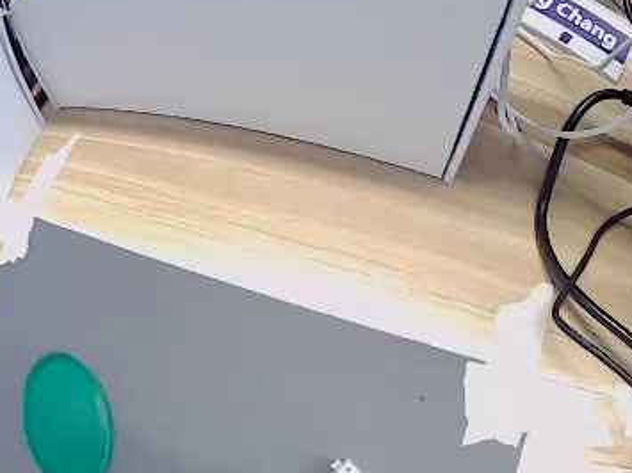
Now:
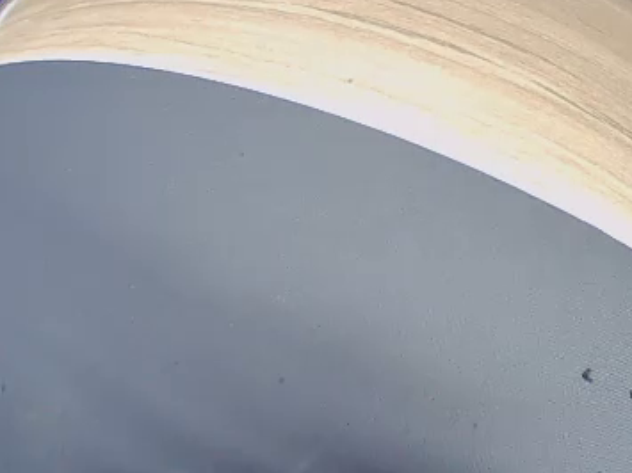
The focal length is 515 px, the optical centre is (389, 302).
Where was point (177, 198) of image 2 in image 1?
[261, 343]
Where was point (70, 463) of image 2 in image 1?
[210, 454]
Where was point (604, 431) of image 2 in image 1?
[435, 420]
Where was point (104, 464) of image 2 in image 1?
[231, 451]
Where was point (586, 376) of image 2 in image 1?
[422, 398]
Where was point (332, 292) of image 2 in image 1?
[323, 375]
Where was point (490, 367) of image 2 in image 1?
[382, 397]
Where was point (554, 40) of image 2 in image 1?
[407, 257]
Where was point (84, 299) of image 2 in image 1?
[221, 383]
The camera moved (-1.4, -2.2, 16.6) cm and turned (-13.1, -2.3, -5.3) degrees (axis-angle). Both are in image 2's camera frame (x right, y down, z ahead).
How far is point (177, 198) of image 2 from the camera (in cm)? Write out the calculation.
In image 1: (261, 343)
Lens distortion: too large to triangulate
Depth ≈ 8.8 cm
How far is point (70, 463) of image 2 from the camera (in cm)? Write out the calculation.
In image 1: (210, 454)
Lens distortion: too large to triangulate
Depth ≈ 8.3 cm
